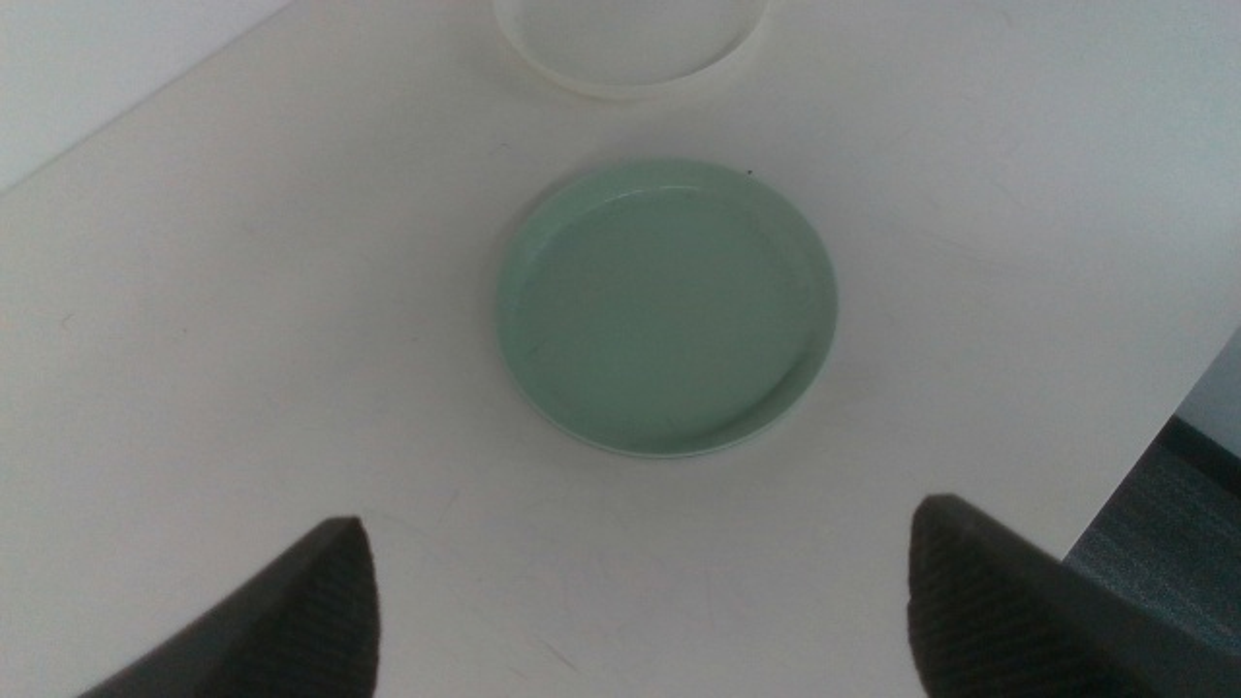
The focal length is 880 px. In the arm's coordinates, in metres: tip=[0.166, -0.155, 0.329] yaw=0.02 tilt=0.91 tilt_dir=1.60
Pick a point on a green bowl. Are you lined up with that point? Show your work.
Green bowl: pixel (664, 307)
Going straight down, the gripper lands: below the picture
Gap right in the picture ≈ 0.016 m
Gap up in the picture ≈ 0.247 m
Picture right, in the arm's axes = (cos(yaw), sin(yaw)) = (cos(0.02), sin(0.02)) = (1.000, 0.020)
Picture up, in the arm's axes = (-sin(yaw), cos(yaw)) = (-0.020, 1.000)
Move = gap right × picture right + gap up × picture up = 0.016 × (1.000, 0.020) + 0.247 × (-0.020, 1.000) = (0.011, 0.247) m
Goal = tip + move = (0.166, -0.155) + (0.011, 0.247) = (0.177, 0.092) m
Distance to move = √(0.011² + 0.247²) = 0.247 m
Lined up (within 0.02 m)? 0.247 ≥ 0.02, so no
